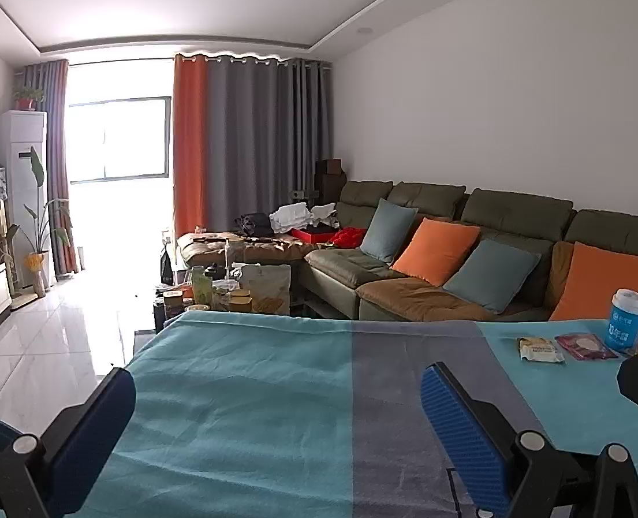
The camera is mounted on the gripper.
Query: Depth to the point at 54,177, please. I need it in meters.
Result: 2.643 m
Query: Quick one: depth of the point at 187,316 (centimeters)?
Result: 40.7 cm
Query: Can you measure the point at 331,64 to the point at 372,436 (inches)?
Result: 162.4 in
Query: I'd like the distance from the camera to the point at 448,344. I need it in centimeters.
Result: 37.1 cm
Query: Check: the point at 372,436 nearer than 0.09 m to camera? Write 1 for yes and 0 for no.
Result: 0
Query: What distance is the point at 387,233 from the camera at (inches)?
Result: 87.3 in
